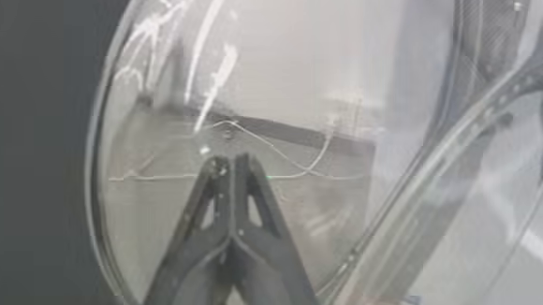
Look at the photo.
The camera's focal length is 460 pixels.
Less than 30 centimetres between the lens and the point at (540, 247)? no
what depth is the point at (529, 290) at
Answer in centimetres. 54.7 centimetres
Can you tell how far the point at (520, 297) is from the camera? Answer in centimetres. 55.7 centimetres
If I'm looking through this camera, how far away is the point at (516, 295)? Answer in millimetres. 557 millimetres
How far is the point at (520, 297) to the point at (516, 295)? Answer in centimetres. 0.6 centimetres
